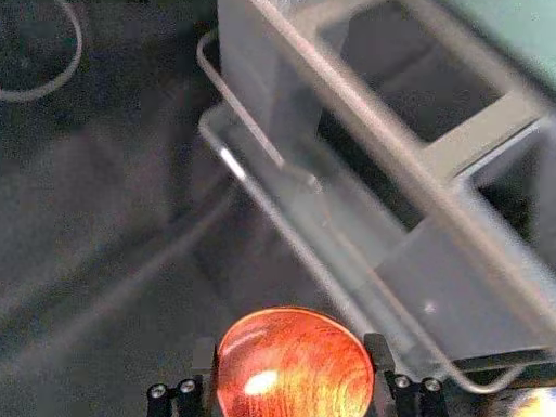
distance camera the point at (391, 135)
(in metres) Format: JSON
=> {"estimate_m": 0.153}
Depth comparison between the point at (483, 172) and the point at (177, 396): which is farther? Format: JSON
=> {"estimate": "point at (483, 172)"}
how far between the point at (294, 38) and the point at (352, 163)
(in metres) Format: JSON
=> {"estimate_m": 0.172}
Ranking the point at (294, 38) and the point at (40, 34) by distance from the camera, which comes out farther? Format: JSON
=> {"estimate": "point at (40, 34)"}
